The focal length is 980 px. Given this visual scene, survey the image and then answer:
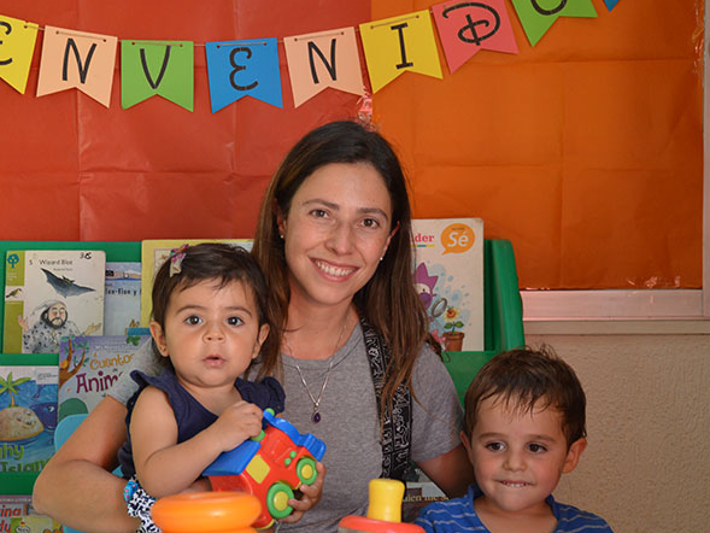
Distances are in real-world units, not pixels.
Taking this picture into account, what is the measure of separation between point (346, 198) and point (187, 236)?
85cm

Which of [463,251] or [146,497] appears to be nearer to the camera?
[146,497]

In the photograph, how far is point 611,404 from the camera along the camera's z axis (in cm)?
228

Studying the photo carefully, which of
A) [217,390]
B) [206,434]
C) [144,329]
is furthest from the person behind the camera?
[144,329]

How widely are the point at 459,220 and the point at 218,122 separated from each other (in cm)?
60

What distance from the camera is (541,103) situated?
2.28 metres

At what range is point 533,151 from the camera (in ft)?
7.48

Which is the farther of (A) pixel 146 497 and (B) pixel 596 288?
(B) pixel 596 288

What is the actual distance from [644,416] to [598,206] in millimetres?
501

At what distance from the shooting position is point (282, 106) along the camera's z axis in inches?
88.9

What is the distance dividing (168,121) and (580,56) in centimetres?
96

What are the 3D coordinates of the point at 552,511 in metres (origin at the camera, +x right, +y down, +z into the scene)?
(0.30, 0.37, 1.47)

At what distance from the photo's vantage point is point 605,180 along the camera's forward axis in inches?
89.9

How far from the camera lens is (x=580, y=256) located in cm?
228

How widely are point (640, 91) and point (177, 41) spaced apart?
3.51ft

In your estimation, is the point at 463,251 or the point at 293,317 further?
the point at 463,251

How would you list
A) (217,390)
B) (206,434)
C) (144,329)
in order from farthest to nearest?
(144,329) > (217,390) > (206,434)

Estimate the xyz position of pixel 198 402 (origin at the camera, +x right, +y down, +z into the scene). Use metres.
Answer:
(-0.22, 0.19, 1.36)

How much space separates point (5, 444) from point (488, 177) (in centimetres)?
122

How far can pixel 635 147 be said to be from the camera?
2.29 metres

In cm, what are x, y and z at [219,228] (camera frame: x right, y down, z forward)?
(-31, -9, 226)

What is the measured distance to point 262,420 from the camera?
119 cm

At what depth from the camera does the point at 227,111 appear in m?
2.26
